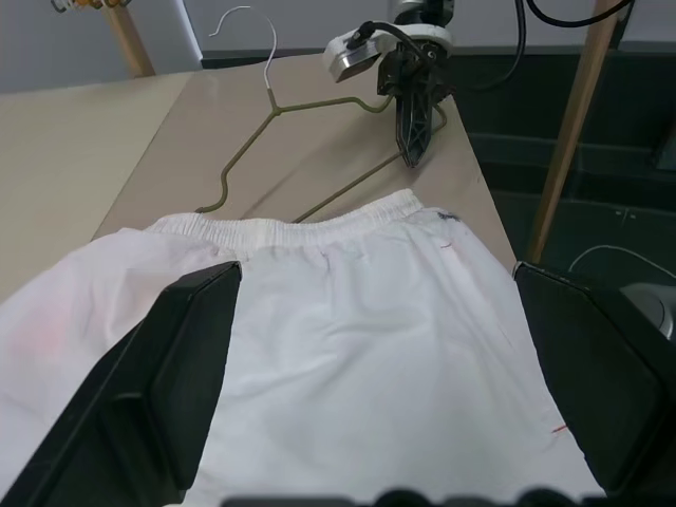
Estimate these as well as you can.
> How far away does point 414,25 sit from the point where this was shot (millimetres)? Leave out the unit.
368
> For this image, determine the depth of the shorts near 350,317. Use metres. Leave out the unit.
0.288
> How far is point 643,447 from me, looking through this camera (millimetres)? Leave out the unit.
62
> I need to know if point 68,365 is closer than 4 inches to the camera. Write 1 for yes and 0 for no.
0
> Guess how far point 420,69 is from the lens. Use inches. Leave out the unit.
14.5
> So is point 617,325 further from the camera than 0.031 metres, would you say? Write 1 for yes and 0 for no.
1
